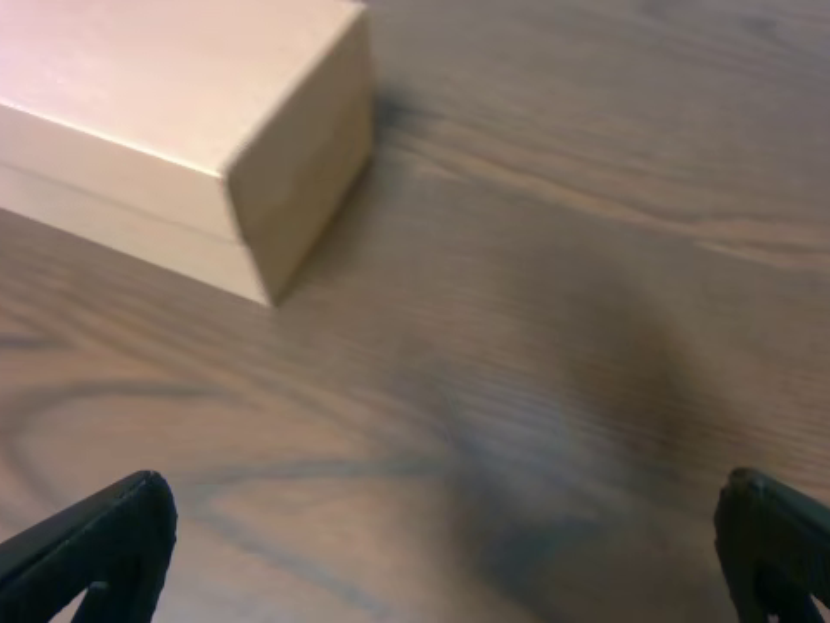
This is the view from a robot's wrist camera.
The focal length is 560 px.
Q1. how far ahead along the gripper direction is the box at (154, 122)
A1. 16.2 cm

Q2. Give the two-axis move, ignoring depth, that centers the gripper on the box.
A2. left: 11.5 cm / up: 4.7 cm

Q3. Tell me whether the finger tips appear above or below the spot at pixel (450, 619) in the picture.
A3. above

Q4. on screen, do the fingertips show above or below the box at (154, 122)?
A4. below

